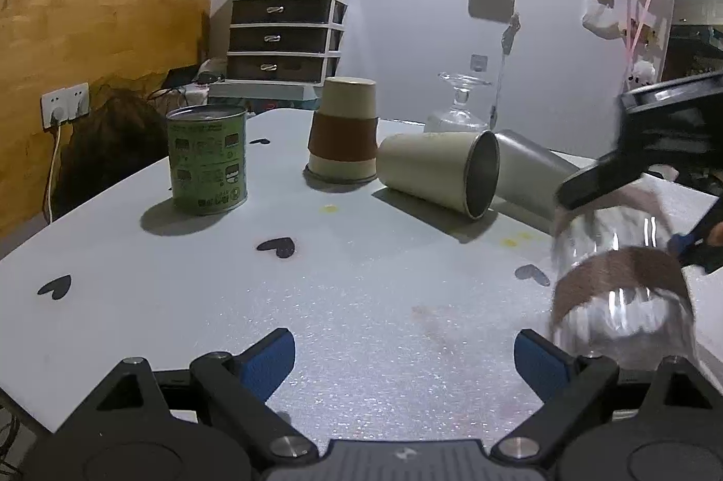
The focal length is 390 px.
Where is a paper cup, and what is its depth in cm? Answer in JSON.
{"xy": [344, 130], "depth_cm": 37.2}
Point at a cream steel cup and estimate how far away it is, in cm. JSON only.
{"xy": [439, 172], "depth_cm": 32.4}
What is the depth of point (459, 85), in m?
0.381
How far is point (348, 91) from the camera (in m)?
0.359
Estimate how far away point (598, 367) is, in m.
0.088
